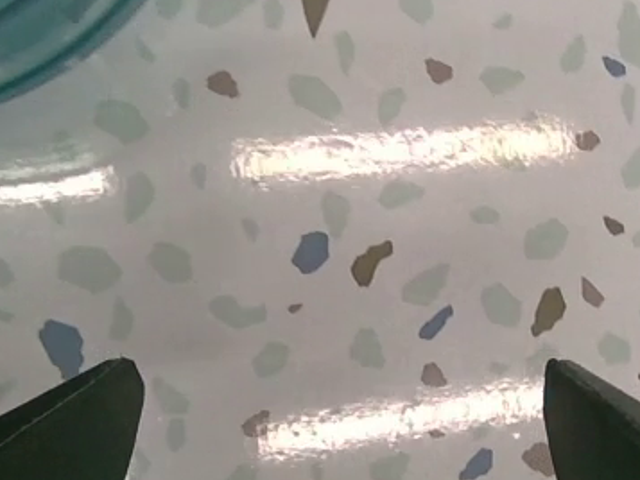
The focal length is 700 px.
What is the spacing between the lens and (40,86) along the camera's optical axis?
9.29 inches

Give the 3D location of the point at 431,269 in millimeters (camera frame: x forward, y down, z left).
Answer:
(257, 11, -42)

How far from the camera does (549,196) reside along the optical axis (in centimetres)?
26.5

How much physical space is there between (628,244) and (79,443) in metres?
0.225

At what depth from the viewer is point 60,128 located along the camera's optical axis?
0.237 meters

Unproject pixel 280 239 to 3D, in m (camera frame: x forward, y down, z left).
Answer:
(0.249, 0.000, 0.013)

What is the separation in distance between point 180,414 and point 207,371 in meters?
0.017

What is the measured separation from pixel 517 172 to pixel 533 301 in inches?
1.97

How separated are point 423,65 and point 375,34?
0.021m

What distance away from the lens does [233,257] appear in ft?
0.808

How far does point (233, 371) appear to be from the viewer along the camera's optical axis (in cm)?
24.7

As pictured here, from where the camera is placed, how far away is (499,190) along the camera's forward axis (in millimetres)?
261

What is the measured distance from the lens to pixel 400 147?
0.255m

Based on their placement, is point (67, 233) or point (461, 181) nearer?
point (67, 233)

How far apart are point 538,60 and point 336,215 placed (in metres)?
0.099

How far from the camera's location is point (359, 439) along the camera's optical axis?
0.832 ft

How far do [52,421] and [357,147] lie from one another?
165 millimetres

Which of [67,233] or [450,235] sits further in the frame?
[450,235]

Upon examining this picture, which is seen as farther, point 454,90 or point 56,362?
point 454,90

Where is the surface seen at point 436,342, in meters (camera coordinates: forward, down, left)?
(0.258, 0.039, -0.044)

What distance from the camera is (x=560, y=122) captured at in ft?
0.870
